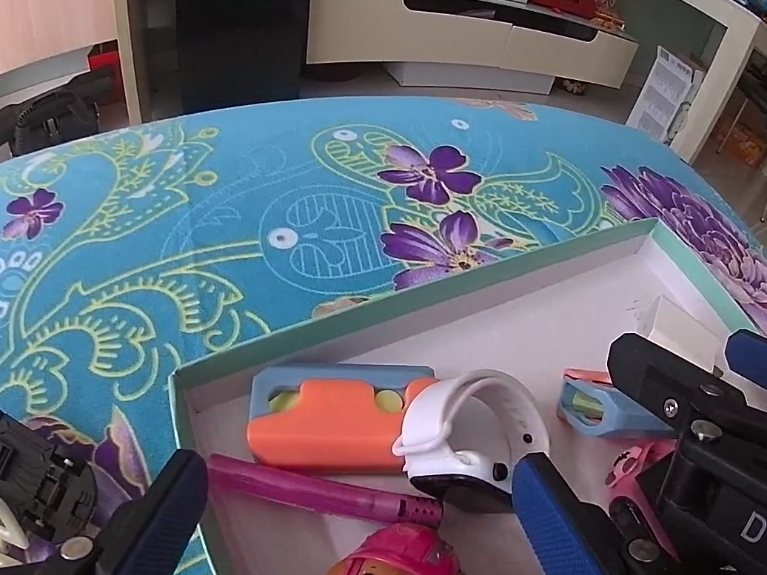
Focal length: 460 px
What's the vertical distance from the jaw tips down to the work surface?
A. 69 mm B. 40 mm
B

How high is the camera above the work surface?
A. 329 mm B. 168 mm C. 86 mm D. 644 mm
B

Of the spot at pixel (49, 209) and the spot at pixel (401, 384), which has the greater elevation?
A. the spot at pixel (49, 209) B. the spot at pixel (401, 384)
B

